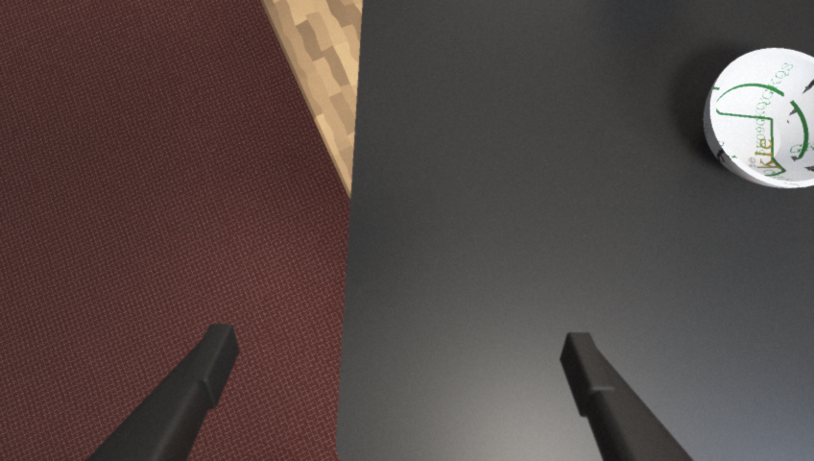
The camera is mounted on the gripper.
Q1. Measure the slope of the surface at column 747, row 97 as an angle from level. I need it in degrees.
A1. 47°.

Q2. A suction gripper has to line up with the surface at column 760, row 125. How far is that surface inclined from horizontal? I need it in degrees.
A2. 0°.

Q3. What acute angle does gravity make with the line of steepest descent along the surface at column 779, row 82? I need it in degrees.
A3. 34°.

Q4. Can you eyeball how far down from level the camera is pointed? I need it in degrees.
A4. 81°.

